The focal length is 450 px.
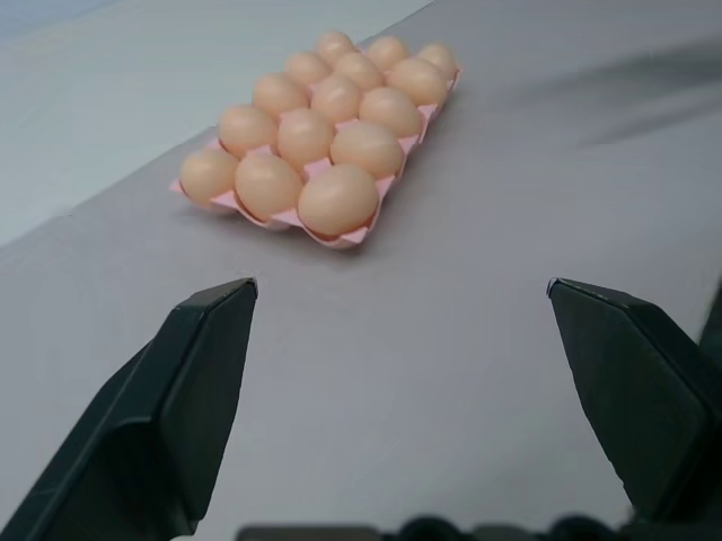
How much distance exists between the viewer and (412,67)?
325 mm

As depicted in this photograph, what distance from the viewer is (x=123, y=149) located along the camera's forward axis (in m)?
0.369

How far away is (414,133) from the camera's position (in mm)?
304

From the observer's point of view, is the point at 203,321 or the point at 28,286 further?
the point at 28,286

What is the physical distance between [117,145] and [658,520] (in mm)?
422

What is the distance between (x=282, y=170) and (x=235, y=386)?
200 mm

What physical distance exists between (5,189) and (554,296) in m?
0.403

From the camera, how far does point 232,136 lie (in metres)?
0.298

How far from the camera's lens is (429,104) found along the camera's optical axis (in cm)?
32.4

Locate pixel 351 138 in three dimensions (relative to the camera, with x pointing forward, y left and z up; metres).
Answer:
(0.267, 0.005, 0.082)

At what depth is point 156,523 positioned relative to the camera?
0.064 metres

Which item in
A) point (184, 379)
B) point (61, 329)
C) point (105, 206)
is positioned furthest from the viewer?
point (105, 206)

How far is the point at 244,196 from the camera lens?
26.4cm

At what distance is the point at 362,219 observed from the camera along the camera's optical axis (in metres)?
0.256

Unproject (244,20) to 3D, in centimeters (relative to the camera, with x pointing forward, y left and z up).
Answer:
(55.5, 14.7, 32.0)

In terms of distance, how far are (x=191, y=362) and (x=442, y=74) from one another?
325 mm

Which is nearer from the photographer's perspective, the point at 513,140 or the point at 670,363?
the point at 670,363

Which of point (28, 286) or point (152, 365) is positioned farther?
point (28, 286)

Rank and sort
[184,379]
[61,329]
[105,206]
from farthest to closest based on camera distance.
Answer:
[105,206] → [61,329] → [184,379]

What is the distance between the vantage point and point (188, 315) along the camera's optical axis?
0.244ft

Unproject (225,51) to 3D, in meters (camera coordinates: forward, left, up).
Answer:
(0.496, 0.153, 0.251)

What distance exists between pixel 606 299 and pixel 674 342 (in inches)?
0.57

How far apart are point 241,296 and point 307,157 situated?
209 millimetres
